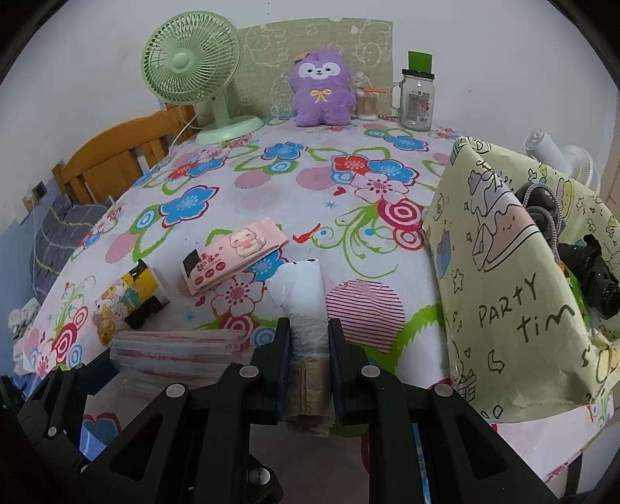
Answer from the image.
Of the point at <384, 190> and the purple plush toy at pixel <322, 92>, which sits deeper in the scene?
purple plush toy at pixel <322, 92>
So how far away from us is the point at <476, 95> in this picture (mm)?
408
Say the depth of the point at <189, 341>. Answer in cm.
11.7
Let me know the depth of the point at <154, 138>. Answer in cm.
56.7
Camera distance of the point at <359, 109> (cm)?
46.5
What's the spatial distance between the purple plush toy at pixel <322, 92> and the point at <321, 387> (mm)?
515
